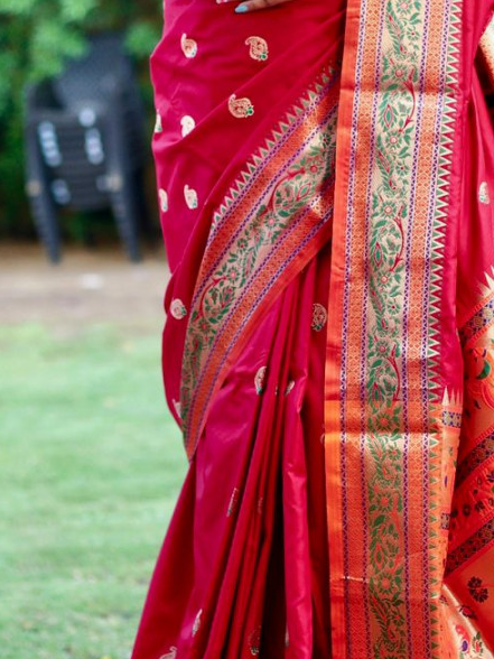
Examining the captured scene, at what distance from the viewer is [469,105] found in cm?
268

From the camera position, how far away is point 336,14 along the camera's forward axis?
104 inches

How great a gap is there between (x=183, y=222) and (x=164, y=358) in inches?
8.2

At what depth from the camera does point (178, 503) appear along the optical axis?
2747mm

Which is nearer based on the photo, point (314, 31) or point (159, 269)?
point (314, 31)

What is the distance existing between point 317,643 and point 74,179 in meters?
7.62

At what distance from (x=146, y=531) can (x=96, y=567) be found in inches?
12.2

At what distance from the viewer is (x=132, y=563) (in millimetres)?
4665

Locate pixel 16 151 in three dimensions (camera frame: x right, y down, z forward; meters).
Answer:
(-1.39, -1.07, 11.09)

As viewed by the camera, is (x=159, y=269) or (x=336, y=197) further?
(x=159, y=269)

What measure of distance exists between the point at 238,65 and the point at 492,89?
1.28 feet

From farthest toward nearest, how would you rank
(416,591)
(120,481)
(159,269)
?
(159,269), (120,481), (416,591)

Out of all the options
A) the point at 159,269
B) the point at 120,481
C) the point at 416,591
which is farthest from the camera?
the point at 159,269

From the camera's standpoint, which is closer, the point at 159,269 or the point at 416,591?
the point at 416,591

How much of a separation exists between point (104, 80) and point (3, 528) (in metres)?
5.39

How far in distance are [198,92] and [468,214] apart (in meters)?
0.44

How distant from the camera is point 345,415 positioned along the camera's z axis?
2623mm

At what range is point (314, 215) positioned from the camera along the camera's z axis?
2.67 meters

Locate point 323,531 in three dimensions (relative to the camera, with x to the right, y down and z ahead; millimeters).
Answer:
(110, 290, 2662)

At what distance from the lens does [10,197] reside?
11413 mm

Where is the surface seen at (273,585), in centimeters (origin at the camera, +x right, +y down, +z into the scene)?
(4, 37, 269)

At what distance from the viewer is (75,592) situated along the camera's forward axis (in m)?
4.43

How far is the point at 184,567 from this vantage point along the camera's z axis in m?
2.80
